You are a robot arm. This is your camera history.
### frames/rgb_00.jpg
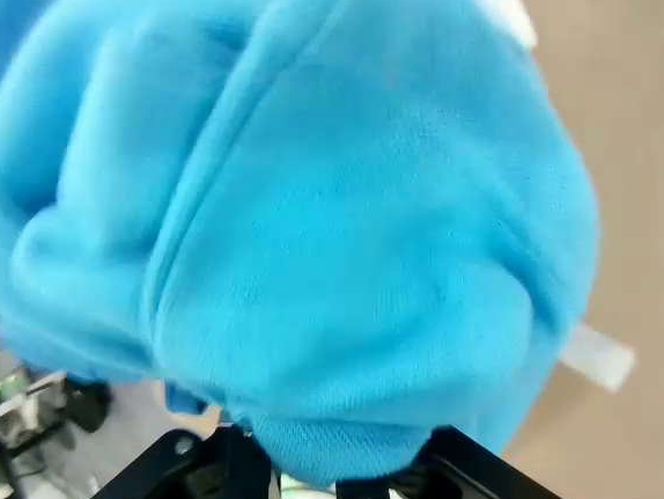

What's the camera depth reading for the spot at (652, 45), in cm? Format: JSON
{"answer_cm": 19.4}
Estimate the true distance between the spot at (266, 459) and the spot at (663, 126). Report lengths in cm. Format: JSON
{"answer_cm": 29.2}
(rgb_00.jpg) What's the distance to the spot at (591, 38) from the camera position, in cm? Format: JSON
{"answer_cm": 21.0}
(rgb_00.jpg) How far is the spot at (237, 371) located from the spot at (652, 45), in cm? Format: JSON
{"answer_cm": 30.3}
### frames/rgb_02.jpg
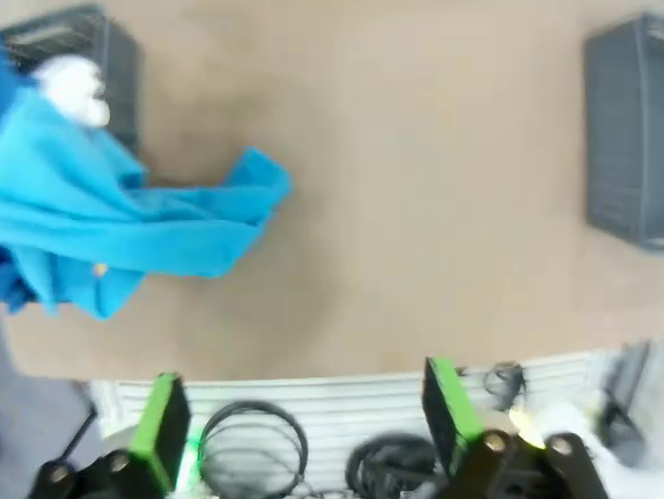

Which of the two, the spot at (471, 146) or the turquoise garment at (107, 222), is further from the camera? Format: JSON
{"answer": "spot at (471, 146)"}
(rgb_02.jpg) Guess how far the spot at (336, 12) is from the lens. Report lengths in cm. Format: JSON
{"answer_cm": 44.3}
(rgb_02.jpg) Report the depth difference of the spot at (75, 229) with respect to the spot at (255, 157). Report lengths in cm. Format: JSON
{"answer_cm": -17.7}
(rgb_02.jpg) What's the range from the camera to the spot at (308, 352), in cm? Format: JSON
{"answer_cm": 53.7}
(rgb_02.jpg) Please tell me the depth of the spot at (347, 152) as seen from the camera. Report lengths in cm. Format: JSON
{"answer_cm": 48.3}
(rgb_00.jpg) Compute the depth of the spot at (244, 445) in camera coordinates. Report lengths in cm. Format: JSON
{"answer_cm": 9.1}
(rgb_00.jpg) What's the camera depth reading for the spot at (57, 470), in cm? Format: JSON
{"answer_cm": 232.8}
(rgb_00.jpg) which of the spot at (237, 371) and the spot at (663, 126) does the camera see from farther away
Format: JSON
{"answer": "spot at (663, 126)"}
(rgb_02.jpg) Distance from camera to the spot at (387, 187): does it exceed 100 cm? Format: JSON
{"answer": false}
